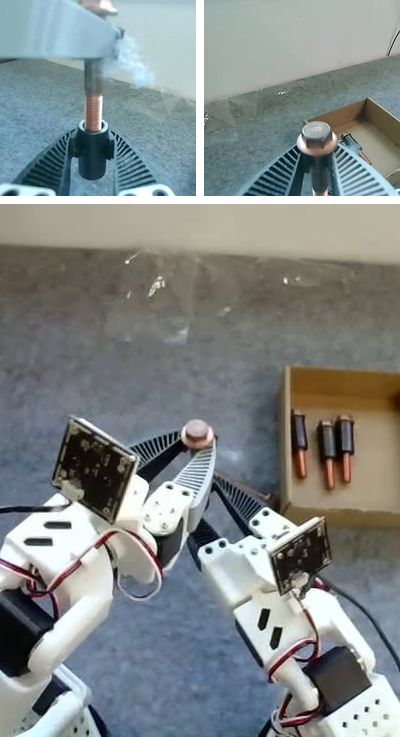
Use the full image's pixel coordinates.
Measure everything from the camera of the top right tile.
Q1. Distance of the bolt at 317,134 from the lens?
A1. 10.9 cm

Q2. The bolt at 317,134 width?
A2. 1.6 cm

